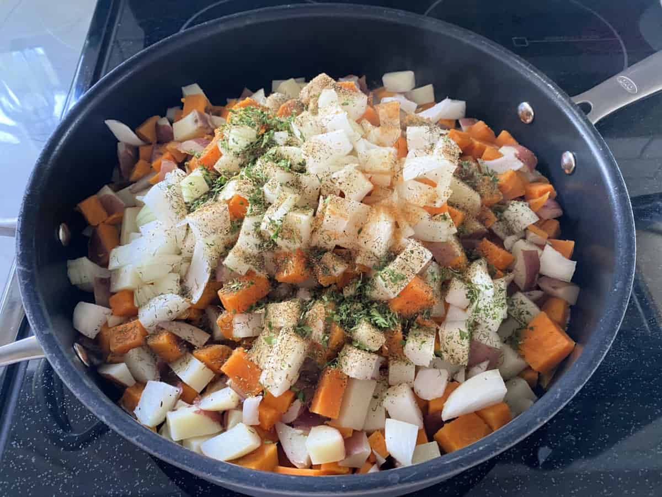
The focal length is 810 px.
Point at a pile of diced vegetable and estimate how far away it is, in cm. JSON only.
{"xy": [325, 278], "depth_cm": 38.2}
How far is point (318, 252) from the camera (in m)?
0.39
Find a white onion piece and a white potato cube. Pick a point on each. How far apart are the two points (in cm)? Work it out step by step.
White onion piece: at (474, 395), depth: about 36.8 cm
White potato cube: at (232, 443), depth: about 35.9 cm
Offset across the image: about 11.1 cm
Depth offset = 36.8 - 35.9 = 0.9 cm
Total distance = sqrt(offset across the image^2 + depth offset^2) = sqrt(11.1^2 + 0.9^2) = 11.1 cm
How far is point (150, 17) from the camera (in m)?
0.55
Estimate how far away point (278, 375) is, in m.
0.36
